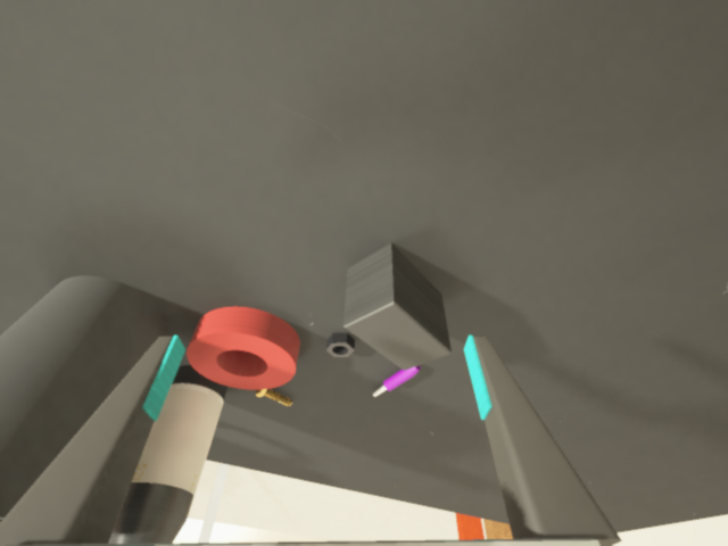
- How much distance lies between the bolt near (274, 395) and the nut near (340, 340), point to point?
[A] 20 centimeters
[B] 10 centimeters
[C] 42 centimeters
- B
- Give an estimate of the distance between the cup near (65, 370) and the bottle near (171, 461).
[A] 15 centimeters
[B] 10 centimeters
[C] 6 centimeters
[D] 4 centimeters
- B
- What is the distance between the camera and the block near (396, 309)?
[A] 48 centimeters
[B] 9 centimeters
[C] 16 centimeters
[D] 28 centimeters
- C
